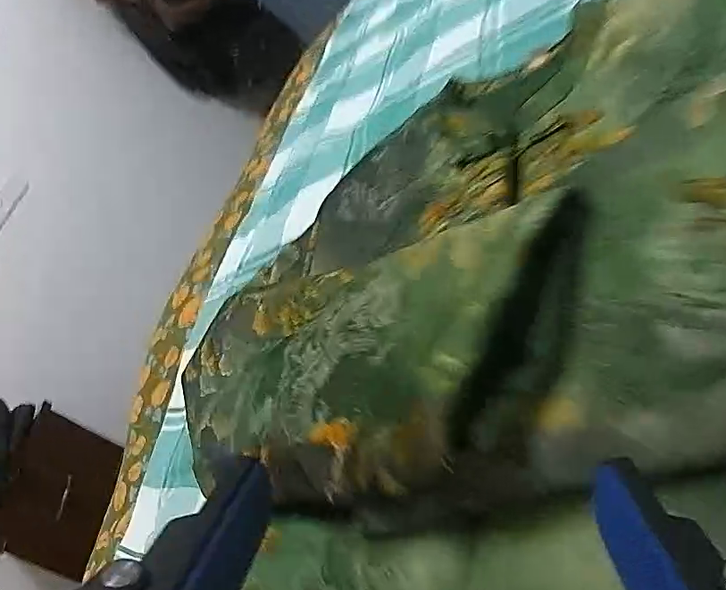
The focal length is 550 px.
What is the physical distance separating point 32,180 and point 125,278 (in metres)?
0.552

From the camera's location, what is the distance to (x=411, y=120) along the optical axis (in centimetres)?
45.5

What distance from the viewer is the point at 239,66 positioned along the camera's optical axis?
7.678ft

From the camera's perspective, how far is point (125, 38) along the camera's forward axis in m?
2.168

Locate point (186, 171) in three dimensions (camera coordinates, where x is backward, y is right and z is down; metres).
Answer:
(-2.319, -0.795, -0.544)

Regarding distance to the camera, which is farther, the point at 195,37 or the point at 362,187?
the point at 195,37

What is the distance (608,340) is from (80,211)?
217.1 cm

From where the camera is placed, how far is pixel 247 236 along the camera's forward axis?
719mm

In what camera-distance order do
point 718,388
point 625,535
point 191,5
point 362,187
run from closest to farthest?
1. point 625,535
2. point 718,388
3. point 362,187
4. point 191,5

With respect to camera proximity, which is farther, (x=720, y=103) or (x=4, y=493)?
(x=4, y=493)

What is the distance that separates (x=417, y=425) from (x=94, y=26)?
2569 millimetres

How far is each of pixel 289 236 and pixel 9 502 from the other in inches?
45.19

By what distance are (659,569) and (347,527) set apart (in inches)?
8.26

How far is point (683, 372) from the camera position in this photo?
152 mm

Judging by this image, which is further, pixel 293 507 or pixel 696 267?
pixel 293 507

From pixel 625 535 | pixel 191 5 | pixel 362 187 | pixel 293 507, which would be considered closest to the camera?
pixel 625 535

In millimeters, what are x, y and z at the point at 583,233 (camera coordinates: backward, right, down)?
(-229, 97, -28)

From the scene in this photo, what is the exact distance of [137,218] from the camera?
2.120 metres

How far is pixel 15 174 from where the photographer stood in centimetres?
176.6

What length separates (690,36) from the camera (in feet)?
0.816

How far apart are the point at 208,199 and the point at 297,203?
6.125 ft

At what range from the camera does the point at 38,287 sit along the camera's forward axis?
1.778 m

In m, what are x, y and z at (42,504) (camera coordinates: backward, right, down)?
(-1.180, -0.853, 0.528)
